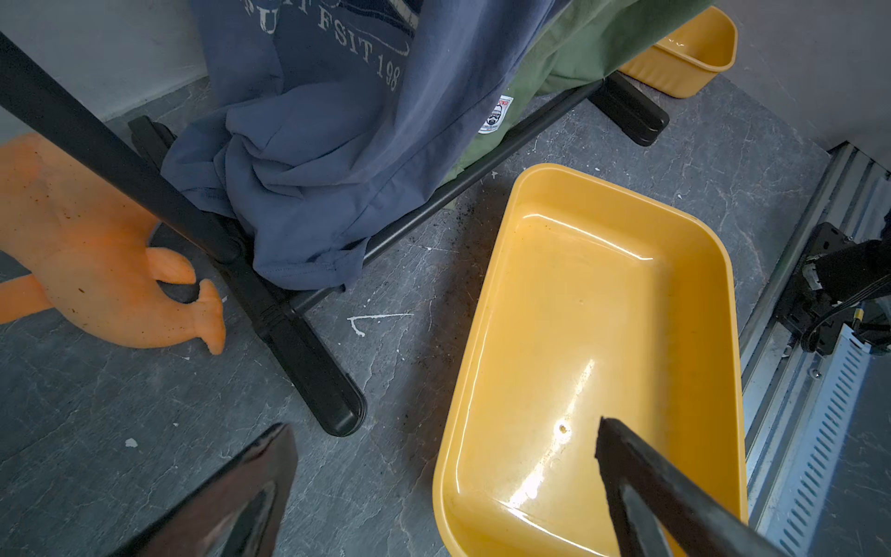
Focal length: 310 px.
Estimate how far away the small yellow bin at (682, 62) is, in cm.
49.5
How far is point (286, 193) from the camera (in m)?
0.28
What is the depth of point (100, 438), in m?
0.27
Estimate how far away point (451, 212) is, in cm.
39.0
